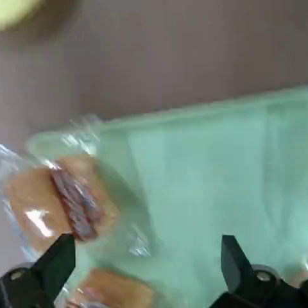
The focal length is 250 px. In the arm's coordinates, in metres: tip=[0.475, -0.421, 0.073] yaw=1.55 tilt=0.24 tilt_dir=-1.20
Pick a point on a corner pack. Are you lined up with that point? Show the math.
Corner pack: at (53, 202)
Going straight down, the gripper lands at: (172, 195)
Offset right in the image ≈ -0.093 m
Offset up in the image ≈ 0.003 m
Image right, in the arm's axes = (cos(yaw), sin(yaw)) = (cos(1.55), sin(1.55)) = (0.021, 1.000)
Image up, in the arm's axes = (-sin(yaw), cos(yaw)) = (-1.000, 0.021)
Move = offset right * image right + offset up * image up = -0.093 * (0.021, 1.000) + 0.003 * (-1.000, 0.021) = (-0.005, -0.093) m
Goal = tip + move = (0.475, -0.421) + (-0.005, -0.093) = (0.470, -0.514) m
Length of the move = sqrt((-0.005)^2 + (-0.093)^2) = 0.093 m
Lined up (within 0.02 m)? 0.093 >= 0.02, so no
